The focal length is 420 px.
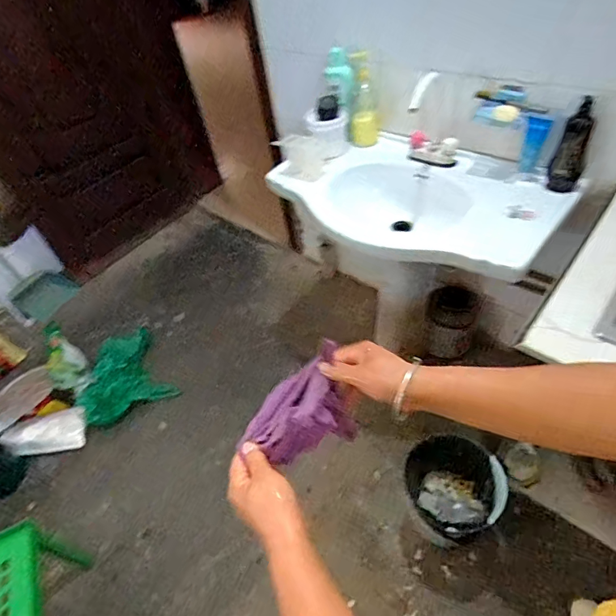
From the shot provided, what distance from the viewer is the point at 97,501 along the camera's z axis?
1.459 metres

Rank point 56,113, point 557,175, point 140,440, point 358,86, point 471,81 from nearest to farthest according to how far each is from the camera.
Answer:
1. point 557,175
2. point 471,81
3. point 358,86
4. point 140,440
5. point 56,113

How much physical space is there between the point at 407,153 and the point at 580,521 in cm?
110.0

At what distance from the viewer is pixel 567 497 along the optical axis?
1114mm

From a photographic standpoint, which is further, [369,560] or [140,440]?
[140,440]

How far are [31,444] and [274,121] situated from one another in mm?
1658

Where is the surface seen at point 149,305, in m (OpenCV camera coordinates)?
(-0.759, -0.014, 2.022)

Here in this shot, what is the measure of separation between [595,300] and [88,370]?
180.7 cm

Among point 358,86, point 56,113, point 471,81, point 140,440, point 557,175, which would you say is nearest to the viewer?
point 557,175

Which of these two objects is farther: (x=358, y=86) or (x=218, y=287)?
(x=218, y=287)

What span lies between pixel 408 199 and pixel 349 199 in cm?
18.7

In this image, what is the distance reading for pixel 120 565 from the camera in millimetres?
1333

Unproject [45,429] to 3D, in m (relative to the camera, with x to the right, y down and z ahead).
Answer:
(-0.991, 0.457, 1.593)

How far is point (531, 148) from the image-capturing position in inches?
41.31

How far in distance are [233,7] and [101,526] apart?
1963 millimetres

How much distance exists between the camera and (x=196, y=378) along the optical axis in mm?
1738

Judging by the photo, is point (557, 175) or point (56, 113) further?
point (56, 113)

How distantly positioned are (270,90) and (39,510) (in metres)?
1.824

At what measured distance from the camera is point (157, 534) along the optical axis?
1406 millimetres

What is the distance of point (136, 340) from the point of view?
6.103 feet

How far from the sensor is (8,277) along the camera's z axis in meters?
2.111

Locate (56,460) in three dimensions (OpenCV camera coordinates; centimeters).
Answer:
(-95.6, 58.0, 160.9)

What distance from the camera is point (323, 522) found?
1314 millimetres
